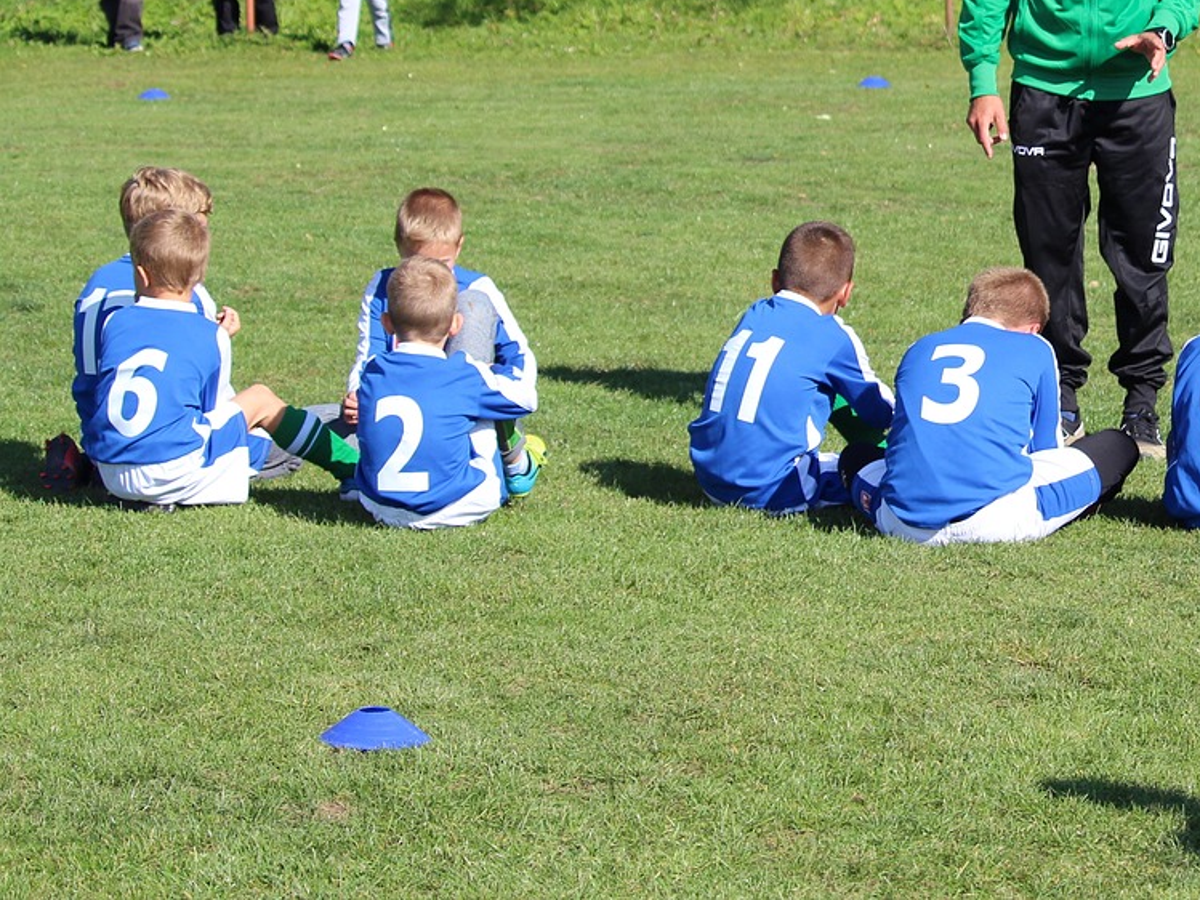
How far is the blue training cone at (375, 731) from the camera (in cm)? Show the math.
Edge pixels: (320, 740), (427, 734)
Real span: about 21.2 cm
Apparent span = sqrt((427 - 320)^2 + (740 - 734)^2) = 107 px
Focal length: about 4390 px
Distance from the camera = focal length * real span / apparent span = 4390 * 21.2 / 107 = 869.8 cm
